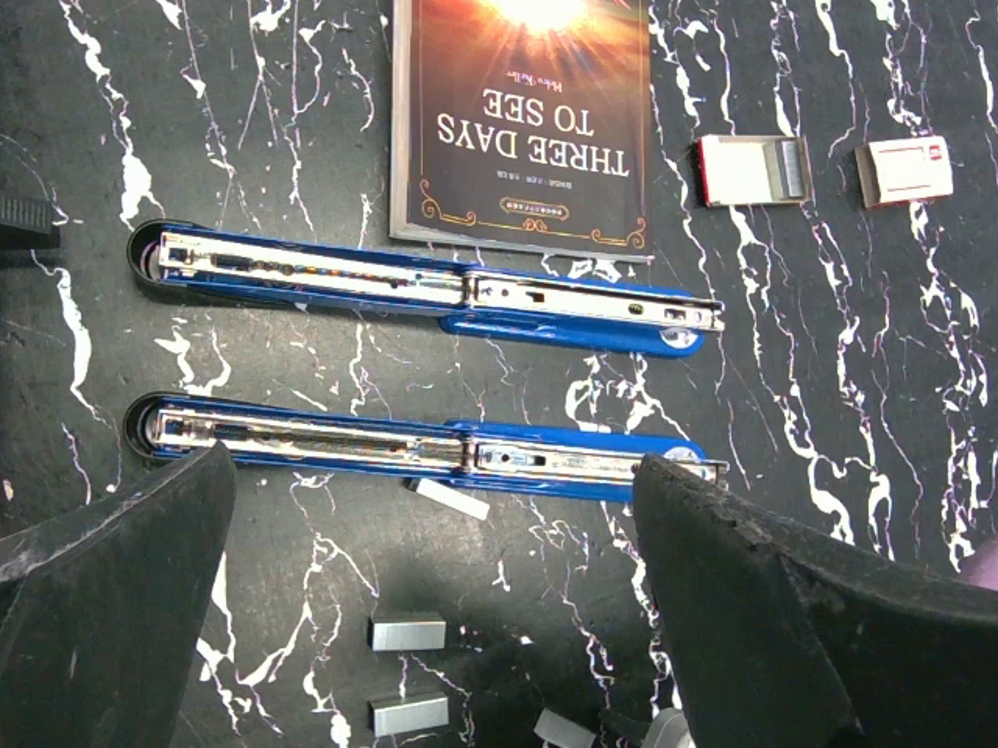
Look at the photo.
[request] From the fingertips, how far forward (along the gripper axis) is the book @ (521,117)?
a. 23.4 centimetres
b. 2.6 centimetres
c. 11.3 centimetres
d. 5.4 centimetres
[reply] a
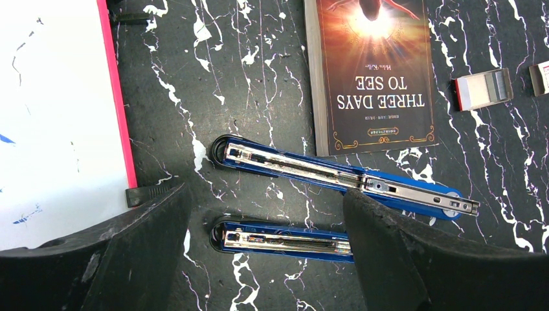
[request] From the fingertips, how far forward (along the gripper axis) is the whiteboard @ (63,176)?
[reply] 1.5 centimetres
